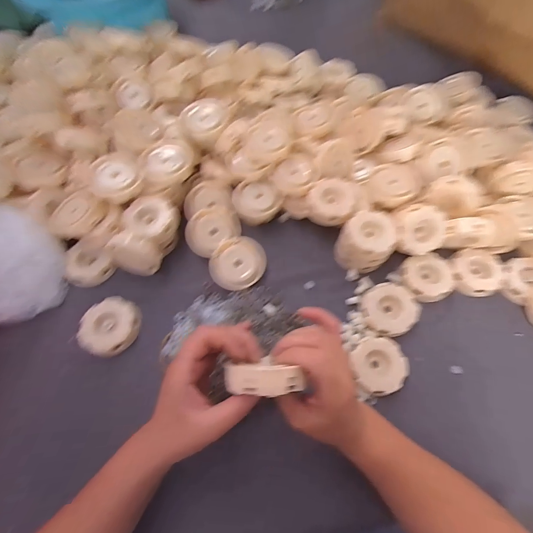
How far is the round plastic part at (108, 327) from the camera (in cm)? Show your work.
Edge pixels: (78, 326), (140, 326)
Actual size ≈ 7.9 cm
Size in pixels = 140 − 78 = 62 px
Focal length ≈ 290 px
Depth = focal length × actual size / size in pixels = 290 × 7.9 / 62 = 37.0 cm
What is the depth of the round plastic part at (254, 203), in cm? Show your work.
Edge pixels: (232, 202), (282, 202)
Actual size ≈ 7.6 cm
Size in pixels = 282 − 232 = 50 px
Depth = focal length × actual size / size in pixels = 290 × 7.6 / 50 = 44.1 cm
